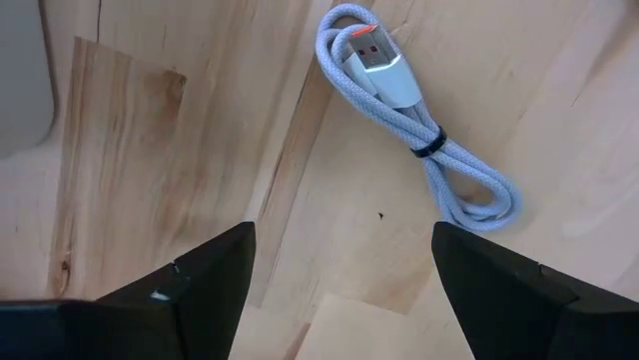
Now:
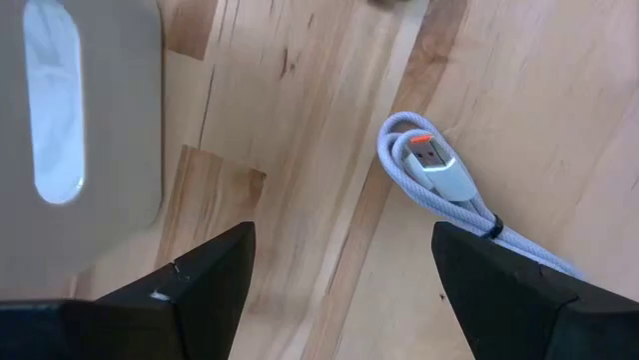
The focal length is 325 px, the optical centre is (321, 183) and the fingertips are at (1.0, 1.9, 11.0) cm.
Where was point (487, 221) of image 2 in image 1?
[430, 132]
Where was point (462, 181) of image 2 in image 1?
[407, 83]
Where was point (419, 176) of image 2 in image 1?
[362, 80]
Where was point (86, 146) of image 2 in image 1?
out of view
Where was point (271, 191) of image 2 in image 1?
[192, 99]
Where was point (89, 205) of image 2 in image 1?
out of view
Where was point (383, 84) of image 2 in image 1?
out of view
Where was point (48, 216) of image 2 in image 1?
out of view
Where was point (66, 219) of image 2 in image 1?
out of view
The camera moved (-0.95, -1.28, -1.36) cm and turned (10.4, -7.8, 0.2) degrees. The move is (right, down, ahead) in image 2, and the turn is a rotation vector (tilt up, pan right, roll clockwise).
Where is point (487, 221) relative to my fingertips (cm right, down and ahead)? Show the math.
In image 1: (430, 132)
Lens distortion: small
Without the rotation = (430, 132) rotated by (-10.4, 7.8, -0.2) degrees = (480, 190)
Disparity in y = 190 − 221 = -31 px
Pixels from centre = 190 − 183 = 7 px
Depth = (focal length × move down − pixels from centre × move ahead) / disparity = (325 × (-1.28) − 7 × (-1.36)) / (-31) = (-416 − (-9.52)) / (-31) = -406.48 / (-31) = 13.1 cm
Right of the camera = (x − centre x) × depth / focal length = (487 − 321) × 13.1 / 325 = 6.7 cm
Down from the camera = (y − centre y) × depth / focal length = (221 − 183) × 13.1 / 325 = 1.5 cm
From the fingertips = (right, down, depth) − fingertips = (6.7, 1.5, 13.1) − (1.0, 1.9, 11.0) = (5.7, -0.4, 2.1) cm
Between the fingers? no
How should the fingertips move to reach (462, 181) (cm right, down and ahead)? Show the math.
In image 1: (407, 83)
Lens distortion: small
Without the rotation = (407, 83) rotated by (-10.4, 7.8, -0.2) degrees = (452, 141)
Disparity in y = 141 − 181 = -40 px
Pixels from centre = 141 − 183 = -42 px
Depth = (focal length × move down − pixels from centre × move ahead) / disparity = (325 × (-1.28) − (-42) × (-1.36)) / (-40) = (-416 − 57.12) / (-40) = -473.12 / (-40) = 11.8 cm
Right of the camera = (x − centre x) × depth / focal length = (462 − 321) × 11.8 / 325 = 5.1 cm
Down from the camera = (y − centre y) × depth / focal length = (181 − 183) × 11.8 / 325 = -0.1 cm
From the fingertips = (right, down, depth) − fingertips = (5.1, -0.1, 11.8) − (1.0, 1.9, 11.0) = (4.1, -2.0, 0.8) cm
Between the fingers? maybe
